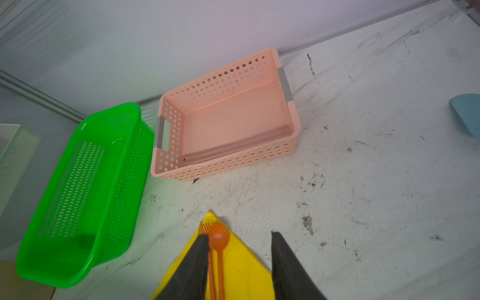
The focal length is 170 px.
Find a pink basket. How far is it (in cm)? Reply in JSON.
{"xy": [229, 121], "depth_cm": 41.6}
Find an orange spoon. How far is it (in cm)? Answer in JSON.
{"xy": [217, 231], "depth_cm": 30.9}
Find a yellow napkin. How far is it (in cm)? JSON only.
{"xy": [247, 280], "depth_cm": 27.4}
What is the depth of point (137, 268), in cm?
35.8
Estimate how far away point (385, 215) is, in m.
0.247
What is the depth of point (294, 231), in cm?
28.0
